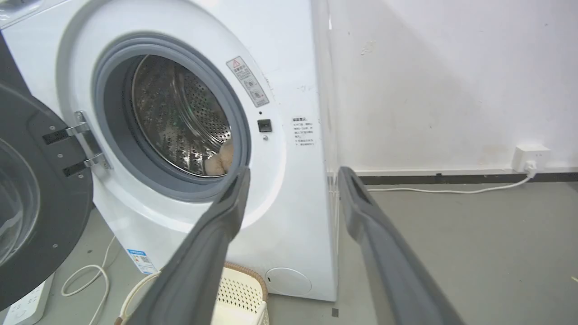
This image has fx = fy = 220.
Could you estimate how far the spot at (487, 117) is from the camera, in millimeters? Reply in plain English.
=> The camera is separated from the spot at (487, 117) by 734 mm.
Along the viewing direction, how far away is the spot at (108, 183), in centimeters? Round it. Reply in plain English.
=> In camera coordinates, the spot at (108, 183) has a depth of 53 cm.
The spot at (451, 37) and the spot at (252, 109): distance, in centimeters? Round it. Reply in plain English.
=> The spot at (451, 37) and the spot at (252, 109) are 70 cm apart.
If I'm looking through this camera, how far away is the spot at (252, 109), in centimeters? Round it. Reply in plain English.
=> From where the picture was taken, the spot at (252, 109) is about 36 cm away.
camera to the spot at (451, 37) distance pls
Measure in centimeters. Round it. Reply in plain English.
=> Seen from the camera, the spot at (451, 37) lies at a depth of 66 cm.
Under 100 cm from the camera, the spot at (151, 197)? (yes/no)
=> Yes
